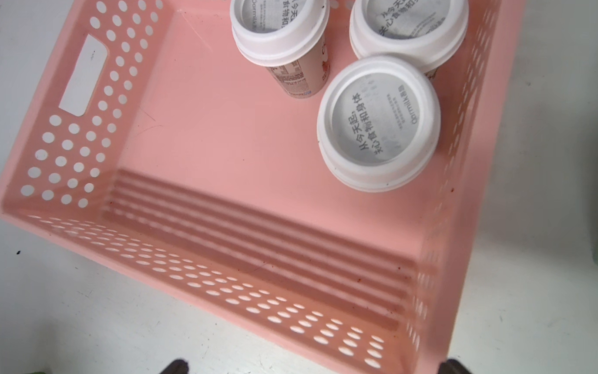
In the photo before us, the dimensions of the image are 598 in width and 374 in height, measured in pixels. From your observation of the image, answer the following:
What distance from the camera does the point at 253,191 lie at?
0.878 ft

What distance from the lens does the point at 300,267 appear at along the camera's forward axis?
0.784 feet

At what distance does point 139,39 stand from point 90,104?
0.259ft

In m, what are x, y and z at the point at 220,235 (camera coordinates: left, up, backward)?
(0.070, -0.041, -0.266)

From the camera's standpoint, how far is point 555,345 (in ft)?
0.594

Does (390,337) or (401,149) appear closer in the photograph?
(401,149)

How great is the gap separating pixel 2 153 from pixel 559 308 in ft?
1.919

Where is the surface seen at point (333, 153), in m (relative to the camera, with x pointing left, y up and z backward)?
(-0.020, 0.017, -0.167)

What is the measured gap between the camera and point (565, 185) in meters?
0.202

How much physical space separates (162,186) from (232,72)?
12.7cm

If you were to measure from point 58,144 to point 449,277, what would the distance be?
317 millimetres

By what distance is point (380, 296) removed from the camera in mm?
217

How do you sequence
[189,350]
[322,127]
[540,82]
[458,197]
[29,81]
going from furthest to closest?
[29,81] > [189,350] > [540,82] > [322,127] > [458,197]

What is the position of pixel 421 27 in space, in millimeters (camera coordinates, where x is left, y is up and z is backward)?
(-73, 88, -177)

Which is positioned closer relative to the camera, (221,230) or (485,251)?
(485,251)

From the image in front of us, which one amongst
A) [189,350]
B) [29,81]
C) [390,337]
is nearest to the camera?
[390,337]

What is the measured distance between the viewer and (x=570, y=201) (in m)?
0.198

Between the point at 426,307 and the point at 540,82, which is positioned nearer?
the point at 426,307

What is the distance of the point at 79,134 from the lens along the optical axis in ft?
0.914

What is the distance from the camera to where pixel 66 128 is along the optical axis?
0.884 ft

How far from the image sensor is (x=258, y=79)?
0.965 ft

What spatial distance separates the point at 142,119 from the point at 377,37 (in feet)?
0.851

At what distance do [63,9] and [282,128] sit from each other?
14.30 inches
